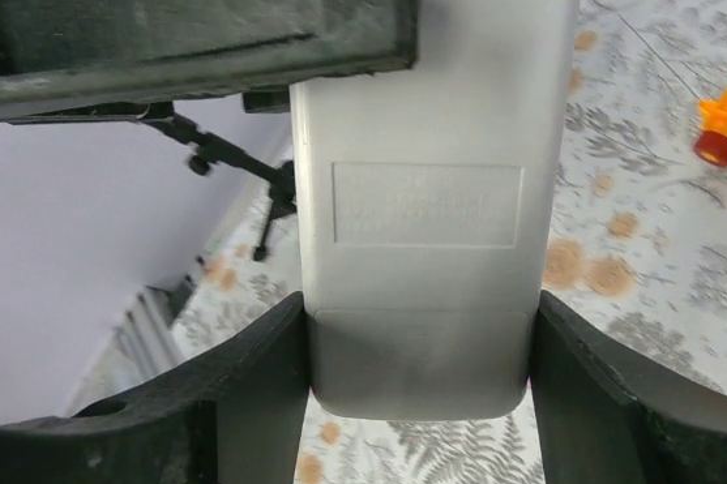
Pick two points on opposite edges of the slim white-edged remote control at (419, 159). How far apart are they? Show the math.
Real size ≈ 5.0 cm
Opposite edges: (294, 143), (553, 177)
Apparent size = √((553 - 294)² + (177 - 143)²) = 261 px
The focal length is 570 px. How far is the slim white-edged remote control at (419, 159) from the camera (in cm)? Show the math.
Depth = focal length · real size / apparent size = 570 · 5.0 / 261 = 10.9 cm
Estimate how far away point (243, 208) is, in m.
0.708
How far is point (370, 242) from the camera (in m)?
0.114
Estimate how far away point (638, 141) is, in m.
0.420
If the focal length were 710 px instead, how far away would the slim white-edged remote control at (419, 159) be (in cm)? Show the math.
Depth = focal length · real size / apparent size = 710 · 5.0 / 261 = 13.6 cm
